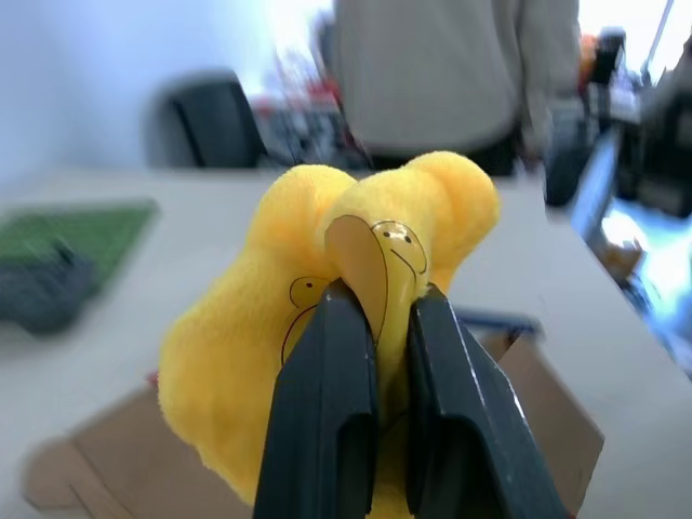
Point 480,47: less than 60 centimetres from camera? no
distance from camera to point 420,489? 6.3 centimetres
Point 207,382 or point 370,332, which one's closer? point 370,332
How far away does point 439,39 sit from the point where this was shot? 83.5 centimetres
How far apart are point 370,332 and point 420,489 in real space, point to point? 2.4 centimetres
Is the separation between point 489,376 and the camera under 10 centimetres? yes
